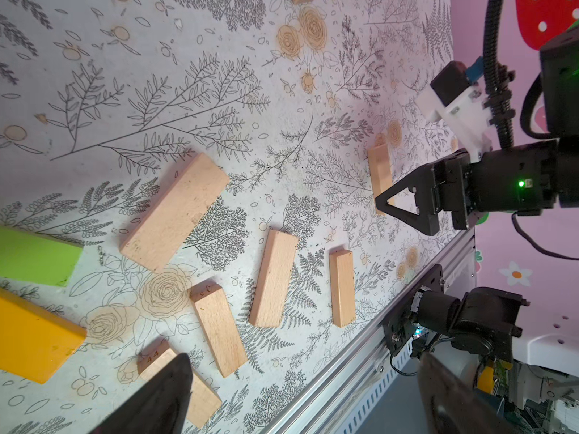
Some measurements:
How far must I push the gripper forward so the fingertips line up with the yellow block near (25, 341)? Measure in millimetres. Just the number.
33
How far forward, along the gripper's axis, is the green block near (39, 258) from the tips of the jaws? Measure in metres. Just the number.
0.055
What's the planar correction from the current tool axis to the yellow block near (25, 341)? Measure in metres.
left: 0.161 / down: 0.029
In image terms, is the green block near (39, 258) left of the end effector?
Yes
